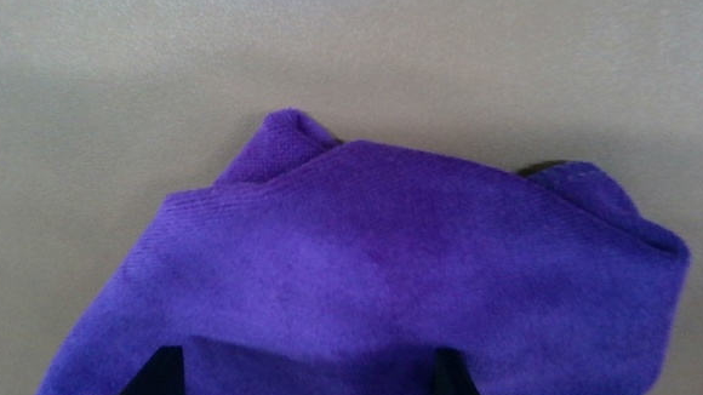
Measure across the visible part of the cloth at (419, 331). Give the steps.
True size ≈ 16.3 cm
Opposite edges: (113, 275), (659, 375)
Apparent size = √((659 - 113)² + (375 - 275)²) = 555 px
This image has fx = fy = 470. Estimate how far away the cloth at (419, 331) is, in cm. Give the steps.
Depth = focal length · true size / apparent size = 470 · 16.3 / 555 = 13.8 cm
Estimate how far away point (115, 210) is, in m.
0.152
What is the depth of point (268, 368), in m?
0.142
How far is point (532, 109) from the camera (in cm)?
13.8
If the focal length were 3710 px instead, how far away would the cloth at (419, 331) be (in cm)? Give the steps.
Depth = focal length · true size / apparent size = 3710 · 16.3 / 555 = 109.0 cm
